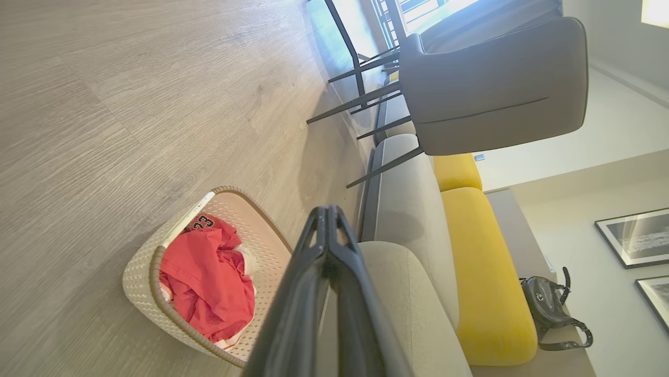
pixel (458, 206) distance from viewpoint: 78.3 inches.
pixel (417, 217) distance from lens: 45.9 inches.
depth difference (pixel (560, 201) farther than pixel (111, 201)): 74.4 inches.
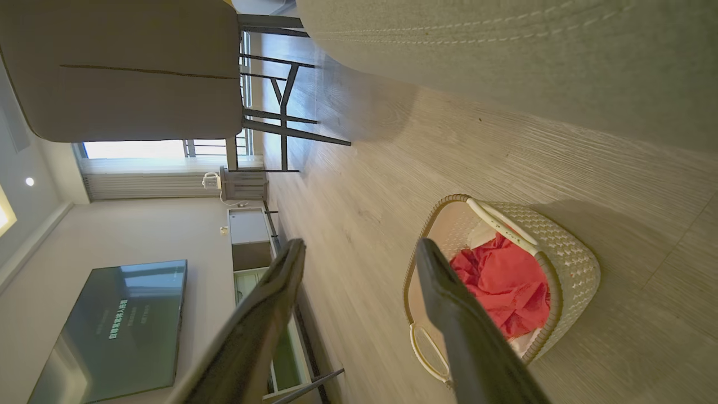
pixel (239, 257) distance from viewpoint: 99.7 inches.
pixel (545, 292) distance from lens: 15.3 inches.
depth difference (pixel (298, 211) farther than pixel (53, 35)): 62.1 inches.
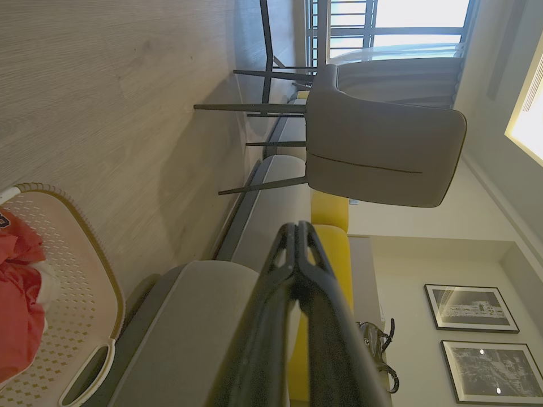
pixel (109, 314) distance from viewpoint: 19.6 inches.
pixel (129, 356) distance from lens: 23.4 inches.
depth difference (pixel (461, 312) farther than pixel (203, 68)): 44.1 inches.
